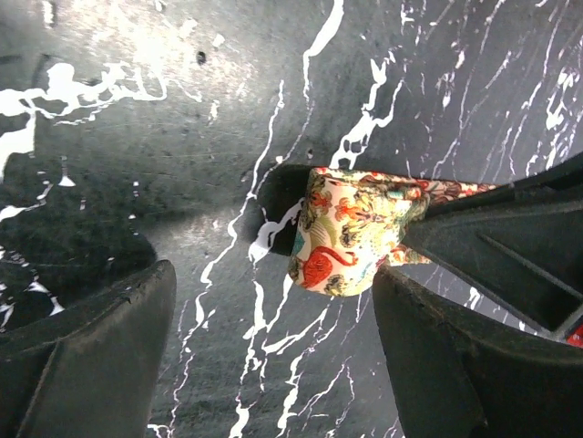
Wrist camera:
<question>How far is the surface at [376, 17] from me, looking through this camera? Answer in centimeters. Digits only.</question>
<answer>17.5</answer>
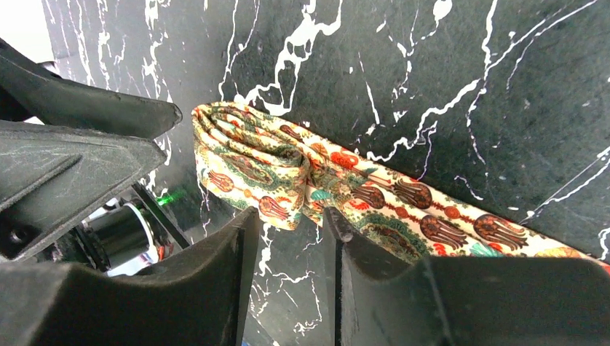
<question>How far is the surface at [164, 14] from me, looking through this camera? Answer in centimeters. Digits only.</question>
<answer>21.9</answer>
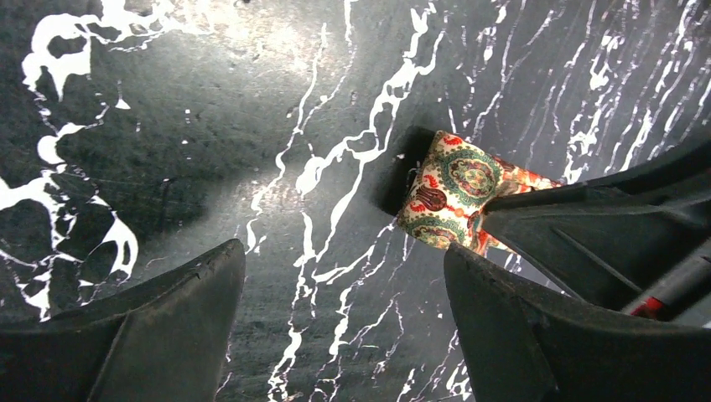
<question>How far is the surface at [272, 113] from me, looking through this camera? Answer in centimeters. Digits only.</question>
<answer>16.1</answer>
